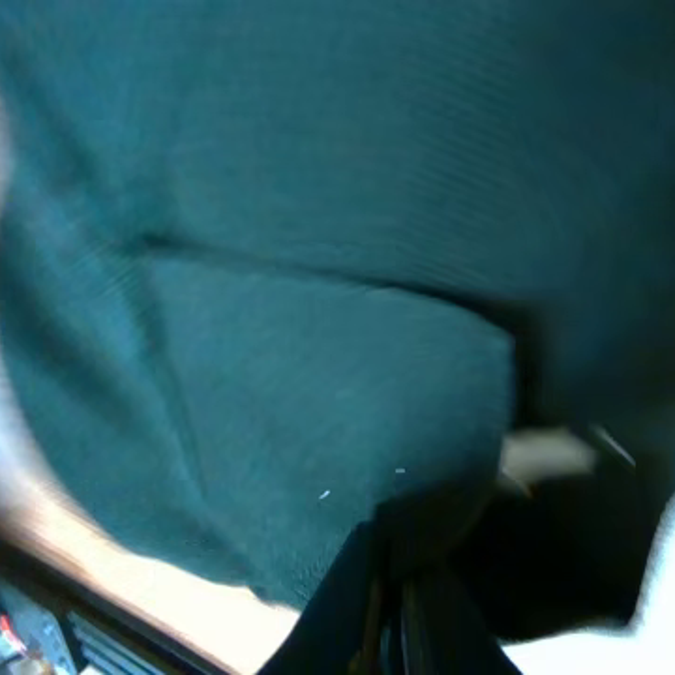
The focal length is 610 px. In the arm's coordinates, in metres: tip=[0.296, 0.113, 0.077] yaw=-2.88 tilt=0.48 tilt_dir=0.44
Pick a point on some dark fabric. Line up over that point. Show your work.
Dark fabric: at (402, 227)
Going straight down, the gripper lands at: (540, 325)
Error right in the image ≈ -0.043 m
Error up in the image ≈ 0.020 m
Image right, in the arm's axes = (cos(yaw), sin(yaw)) = (cos(-2.88), sin(-2.88)) = (-0.966, -0.259)
Image up, in the arm's axes = (-sin(yaw), cos(yaw)) = (0.259, -0.966)
Move = error right · image right + error up · image up = -0.043 · (-0.966, -0.259) + 0.020 · (0.259, -0.966) = (0.047, -0.008) m
Target = tip + move = (0.296, 0.113) + (0.047, -0.008) = (0.343, 0.105) m
Length of the move = √(0.047² + (-0.008)²) = 0.048 m
Lined up before moving (within 0.02 m)? 0.048 ≥ 0.02, so no
